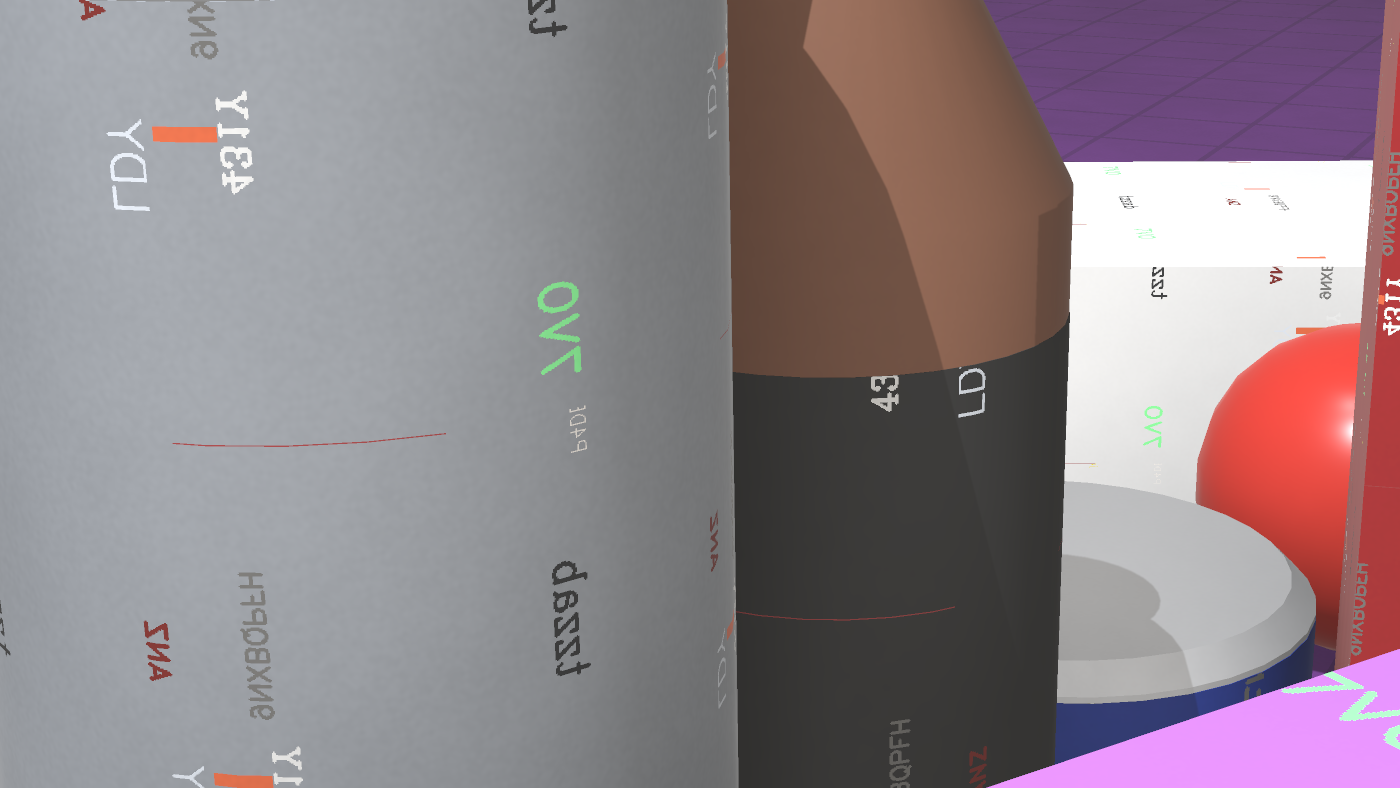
The camera is separated from pixel column 606, row 561 by 198 mm.
As the crow flies, pixel column 1388, row 715 to pixel column 1201, row 305 is 221 mm.
Seen from the camera, pixel column 1004, row 709 lies further off than pixel column 1388, row 715 by about 37 mm.
